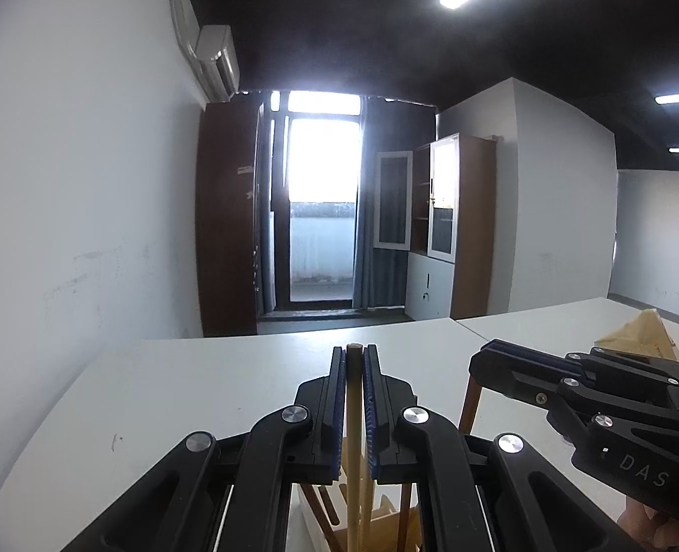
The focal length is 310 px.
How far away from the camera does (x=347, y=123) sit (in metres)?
2.980

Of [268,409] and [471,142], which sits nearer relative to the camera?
[268,409]

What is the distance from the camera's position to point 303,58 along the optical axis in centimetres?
223.5

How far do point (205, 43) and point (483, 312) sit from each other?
2.883m

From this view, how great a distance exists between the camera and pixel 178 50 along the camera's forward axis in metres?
1.147

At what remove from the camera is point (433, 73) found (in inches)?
92.66

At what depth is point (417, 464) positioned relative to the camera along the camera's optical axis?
6.5 centimetres

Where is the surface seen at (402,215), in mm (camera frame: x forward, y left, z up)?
(2937, -618, 594)

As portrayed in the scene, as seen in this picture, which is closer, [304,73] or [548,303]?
[548,303]

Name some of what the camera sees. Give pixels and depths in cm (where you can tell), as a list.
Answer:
- pale wooden chopstick (355,432)
- white table (174,402): 51.9 cm

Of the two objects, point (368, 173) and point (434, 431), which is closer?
point (434, 431)

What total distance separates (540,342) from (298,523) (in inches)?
33.15

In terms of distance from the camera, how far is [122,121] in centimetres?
81.6

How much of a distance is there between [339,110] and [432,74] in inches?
41.46

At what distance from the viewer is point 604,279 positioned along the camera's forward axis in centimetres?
223.8

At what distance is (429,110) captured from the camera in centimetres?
290.9

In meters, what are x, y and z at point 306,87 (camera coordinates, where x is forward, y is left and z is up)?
(2.671, 0.347, 1.906)

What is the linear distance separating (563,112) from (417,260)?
199.7 centimetres
